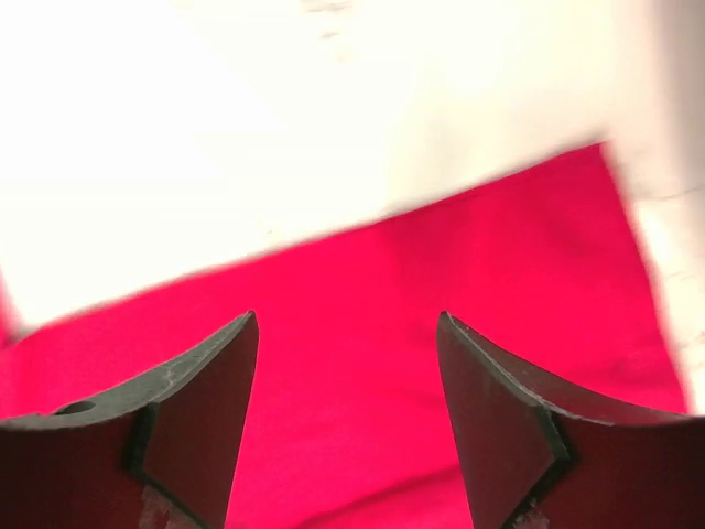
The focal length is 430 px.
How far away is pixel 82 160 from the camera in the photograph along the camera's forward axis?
0.869ft

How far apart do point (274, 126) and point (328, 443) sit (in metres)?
0.186

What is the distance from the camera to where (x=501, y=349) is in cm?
10.8

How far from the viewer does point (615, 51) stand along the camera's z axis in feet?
0.648

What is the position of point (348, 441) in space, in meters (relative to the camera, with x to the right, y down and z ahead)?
(-0.001, 0.104, 0.254)

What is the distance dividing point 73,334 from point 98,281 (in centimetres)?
4.2

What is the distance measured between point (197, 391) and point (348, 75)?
0.607 ft

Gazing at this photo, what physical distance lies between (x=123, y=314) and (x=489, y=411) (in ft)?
0.825

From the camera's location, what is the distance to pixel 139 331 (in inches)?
10.75

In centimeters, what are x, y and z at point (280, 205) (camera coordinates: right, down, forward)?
(-3.9, -3.4, 24.3)

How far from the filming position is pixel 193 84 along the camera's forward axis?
0.794 ft

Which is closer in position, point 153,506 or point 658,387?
point 153,506

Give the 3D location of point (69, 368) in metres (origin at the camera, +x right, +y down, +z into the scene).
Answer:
(-0.189, 0.070, 0.288)

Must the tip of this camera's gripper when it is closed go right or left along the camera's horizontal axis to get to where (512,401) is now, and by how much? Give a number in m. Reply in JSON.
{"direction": "right", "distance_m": 0.033}

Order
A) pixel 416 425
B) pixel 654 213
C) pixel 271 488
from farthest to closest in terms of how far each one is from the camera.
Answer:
pixel 271 488
pixel 416 425
pixel 654 213

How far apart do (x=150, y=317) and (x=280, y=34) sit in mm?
184

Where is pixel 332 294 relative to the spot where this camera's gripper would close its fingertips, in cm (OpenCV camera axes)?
(-0.8, -0.4, 9.6)

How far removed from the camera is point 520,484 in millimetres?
78

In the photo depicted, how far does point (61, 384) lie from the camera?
0.956 feet

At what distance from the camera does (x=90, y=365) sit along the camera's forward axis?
0.284 meters

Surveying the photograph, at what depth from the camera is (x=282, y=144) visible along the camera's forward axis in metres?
0.237

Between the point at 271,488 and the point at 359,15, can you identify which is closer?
the point at 359,15

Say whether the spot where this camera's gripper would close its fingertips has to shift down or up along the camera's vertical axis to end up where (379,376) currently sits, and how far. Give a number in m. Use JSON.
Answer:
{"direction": "down", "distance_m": 0.042}

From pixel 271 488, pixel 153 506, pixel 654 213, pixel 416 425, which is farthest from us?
pixel 271 488

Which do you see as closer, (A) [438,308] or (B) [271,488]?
(A) [438,308]

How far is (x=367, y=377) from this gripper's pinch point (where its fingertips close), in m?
0.108

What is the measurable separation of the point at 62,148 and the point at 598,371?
337mm
